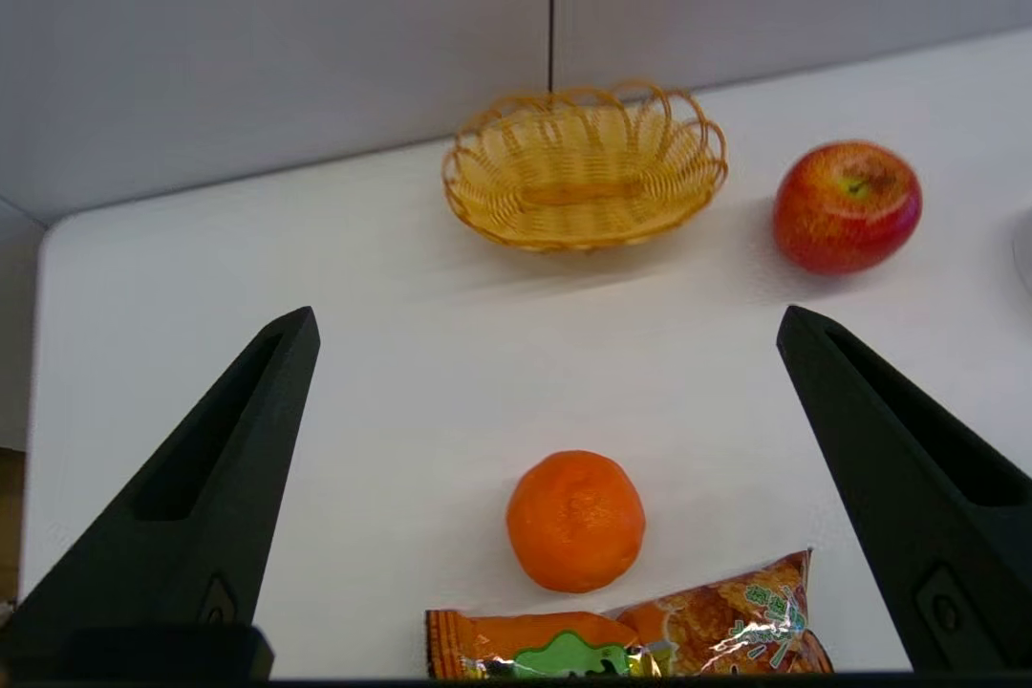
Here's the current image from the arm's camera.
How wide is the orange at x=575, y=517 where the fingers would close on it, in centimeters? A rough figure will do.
Around 7 cm across.
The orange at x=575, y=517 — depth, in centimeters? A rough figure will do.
Maybe 31 cm.
